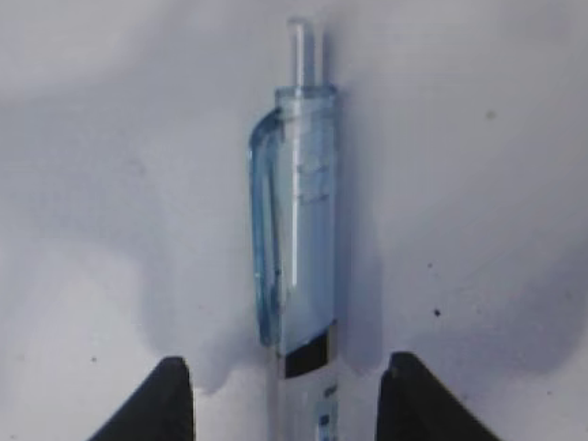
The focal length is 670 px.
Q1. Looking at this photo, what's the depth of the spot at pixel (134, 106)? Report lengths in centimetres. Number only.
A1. 12.3

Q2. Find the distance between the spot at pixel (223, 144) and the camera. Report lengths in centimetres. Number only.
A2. 12.3

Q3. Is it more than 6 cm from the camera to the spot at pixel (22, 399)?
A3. Yes

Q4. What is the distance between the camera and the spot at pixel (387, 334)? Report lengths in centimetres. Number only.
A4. 12.9

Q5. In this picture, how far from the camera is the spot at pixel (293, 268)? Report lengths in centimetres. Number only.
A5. 11.8

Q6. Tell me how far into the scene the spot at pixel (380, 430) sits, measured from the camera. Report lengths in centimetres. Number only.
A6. 11.6

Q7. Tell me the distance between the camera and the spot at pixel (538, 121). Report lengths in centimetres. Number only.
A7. 11.9

